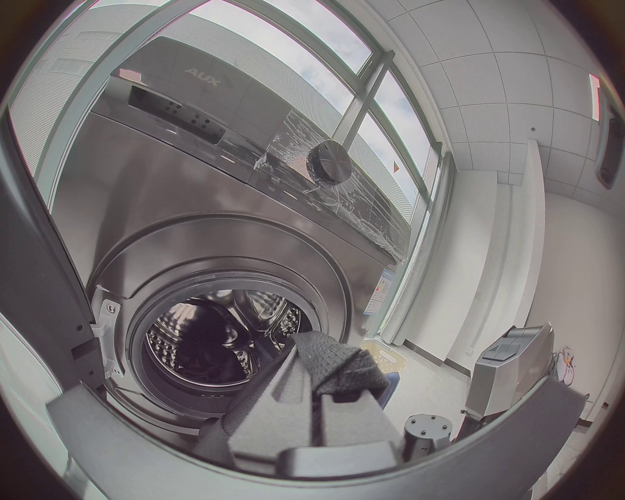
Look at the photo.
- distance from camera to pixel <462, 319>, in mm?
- roughly 1588 mm
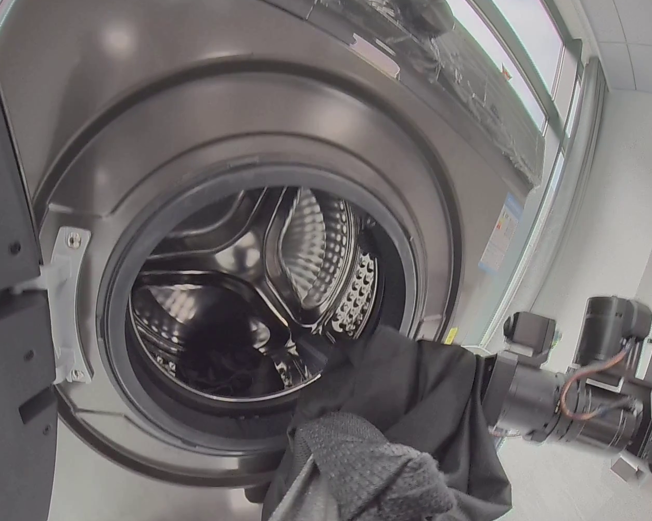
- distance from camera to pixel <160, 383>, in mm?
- roughly 252 mm
